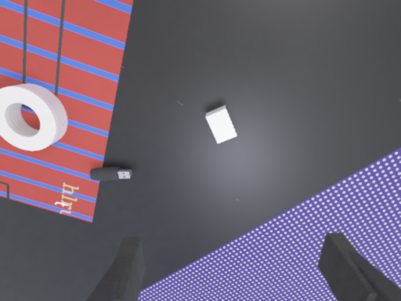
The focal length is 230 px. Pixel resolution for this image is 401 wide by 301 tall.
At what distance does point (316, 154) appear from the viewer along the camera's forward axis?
0.758ft

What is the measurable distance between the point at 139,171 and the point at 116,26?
138 millimetres

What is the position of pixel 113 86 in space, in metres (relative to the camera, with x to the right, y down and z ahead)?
(-0.080, -0.059, 0.213)

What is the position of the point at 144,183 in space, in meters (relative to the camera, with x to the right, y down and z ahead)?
(-0.061, 0.036, 0.253)

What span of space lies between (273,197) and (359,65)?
0.146 meters

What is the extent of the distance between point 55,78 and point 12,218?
0.191 m

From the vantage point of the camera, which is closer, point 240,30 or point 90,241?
point 240,30

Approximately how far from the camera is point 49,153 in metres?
0.244

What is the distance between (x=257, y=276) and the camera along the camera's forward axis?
1515 mm

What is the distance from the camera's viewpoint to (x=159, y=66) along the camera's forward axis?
205mm

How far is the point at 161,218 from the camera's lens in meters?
0.272

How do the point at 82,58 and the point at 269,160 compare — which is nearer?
the point at 82,58

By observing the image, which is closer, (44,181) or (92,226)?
(44,181)

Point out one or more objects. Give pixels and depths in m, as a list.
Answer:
- block (221, 124): 0.209 m
- plug (110, 173): 0.236 m

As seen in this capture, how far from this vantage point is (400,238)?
1.340 meters

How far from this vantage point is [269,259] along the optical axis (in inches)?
57.10

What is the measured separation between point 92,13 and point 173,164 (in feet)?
0.492

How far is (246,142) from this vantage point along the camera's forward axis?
0.230m
